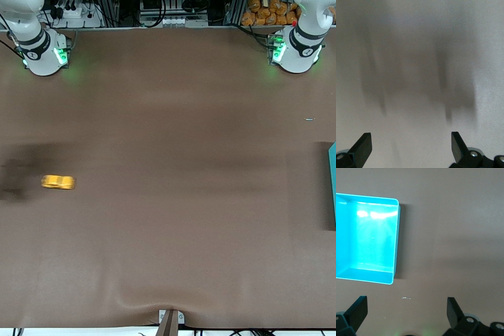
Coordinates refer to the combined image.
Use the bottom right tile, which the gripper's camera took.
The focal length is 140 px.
1. Could you work out how far sideways the hand has to go to line up with the bin seen at column 396, row 238?
2.6 in left
2. How far ahead of the fingertips is the bin seen at column 396, row 238, measured along the gripper's pointing direction?
14.9 in
